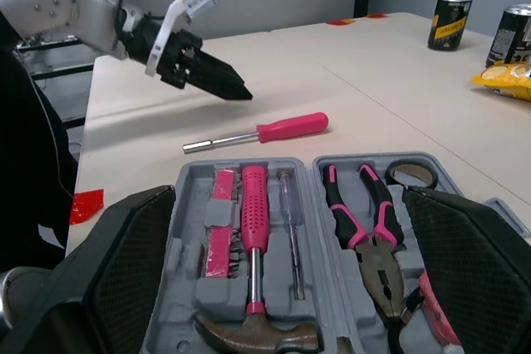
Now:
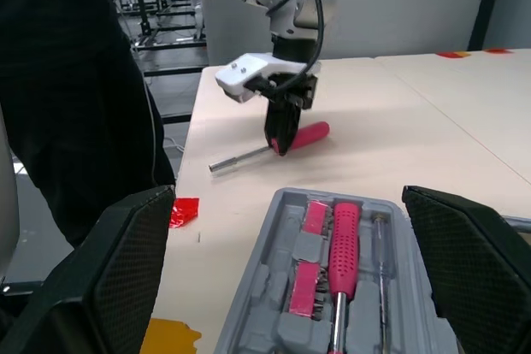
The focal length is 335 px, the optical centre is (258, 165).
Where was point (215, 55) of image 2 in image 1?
hidden
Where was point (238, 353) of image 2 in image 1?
[158, 329]
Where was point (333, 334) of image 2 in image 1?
[251, 287]
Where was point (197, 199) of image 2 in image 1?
[101, 191]
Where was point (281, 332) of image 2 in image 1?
[199, 296]
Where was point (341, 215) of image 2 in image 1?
[249, 178]
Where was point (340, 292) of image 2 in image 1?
[254, 248]
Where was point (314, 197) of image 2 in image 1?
[220, 166]
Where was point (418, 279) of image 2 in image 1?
[322, 220]
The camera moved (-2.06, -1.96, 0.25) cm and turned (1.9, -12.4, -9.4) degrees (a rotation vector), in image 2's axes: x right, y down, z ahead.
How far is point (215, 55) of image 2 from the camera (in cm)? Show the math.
Same point in image 1: hidden, so can't triangulate
Depth by eye ≈ 79.2 cm
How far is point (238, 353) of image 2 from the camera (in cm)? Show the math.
Same point in image 1: (158, 329)
Lens distortion: small
With the camera's turn undone = (158, 329) rotated by (-1.9, 12.4, 9.4) degrees = (207, 322)
Shift in x = 207 − 238 = -31 px
Pixels from centre = 207 − 258 = -51 px
Depth = (focal length × move right − pixels from centre × move ahead) ÷ shift = (335 × (-2.06) − (-51) × 0.25) ÷ (-31) = (-690.1 − (-12.75)) ÷ (-31) = -677.35 ÷ (-31) = 21.9 cm
